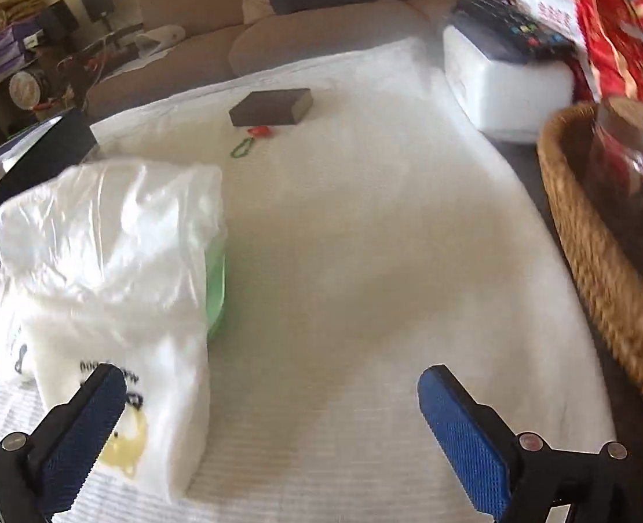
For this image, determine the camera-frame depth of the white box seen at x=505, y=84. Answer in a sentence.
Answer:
Its depth is about 27.2 centimetres.
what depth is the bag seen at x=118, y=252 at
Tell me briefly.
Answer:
Depth: 16.7 centimetres.
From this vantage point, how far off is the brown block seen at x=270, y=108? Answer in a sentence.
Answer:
It's roughly 42.3 centimetres from the lens.
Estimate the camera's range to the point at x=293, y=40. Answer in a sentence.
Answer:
It's about 91.9 centimetres away.
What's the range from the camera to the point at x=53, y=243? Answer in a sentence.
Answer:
The point at x=53, y=243 sits about 16.7 centimetres away.
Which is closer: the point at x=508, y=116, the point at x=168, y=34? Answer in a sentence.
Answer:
The nearer one is the point at x=508, y=116.
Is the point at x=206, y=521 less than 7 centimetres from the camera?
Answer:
no
